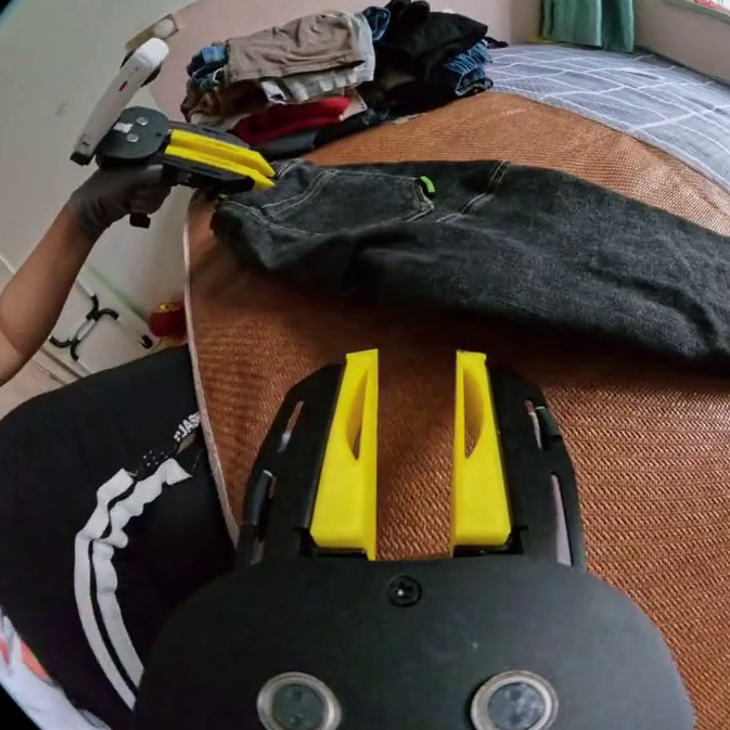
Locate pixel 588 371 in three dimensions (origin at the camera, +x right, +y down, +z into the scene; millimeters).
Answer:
(153, 5, 171)

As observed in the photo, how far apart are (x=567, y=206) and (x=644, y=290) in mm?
114

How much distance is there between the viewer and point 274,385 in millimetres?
254

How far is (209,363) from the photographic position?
30.5 cm

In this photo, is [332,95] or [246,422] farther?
[332,95]

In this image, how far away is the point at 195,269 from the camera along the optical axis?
419mm

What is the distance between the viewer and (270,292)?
31.2cm

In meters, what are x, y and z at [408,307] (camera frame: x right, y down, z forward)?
(0.033, -0.044, 0.229)

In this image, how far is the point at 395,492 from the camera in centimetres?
18.3

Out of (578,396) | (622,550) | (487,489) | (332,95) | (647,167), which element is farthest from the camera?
(332,95)

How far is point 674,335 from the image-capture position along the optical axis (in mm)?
144

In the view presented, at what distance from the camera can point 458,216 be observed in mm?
260

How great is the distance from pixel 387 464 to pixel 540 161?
410 mm

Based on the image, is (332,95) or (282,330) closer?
(282,330)

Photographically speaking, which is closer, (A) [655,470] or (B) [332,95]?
(A) [655,470]

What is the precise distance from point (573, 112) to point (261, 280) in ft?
1.983

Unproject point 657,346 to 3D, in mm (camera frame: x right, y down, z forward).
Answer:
(204, -12, 147)

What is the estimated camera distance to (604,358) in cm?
17.0

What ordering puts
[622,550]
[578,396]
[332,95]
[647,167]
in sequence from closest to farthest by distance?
[622,550], [578,396], [647,167], [332,95]

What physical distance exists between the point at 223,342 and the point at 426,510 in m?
0.256

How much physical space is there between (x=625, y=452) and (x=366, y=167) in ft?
1.326

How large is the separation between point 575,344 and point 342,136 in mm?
573

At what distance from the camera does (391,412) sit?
207mm
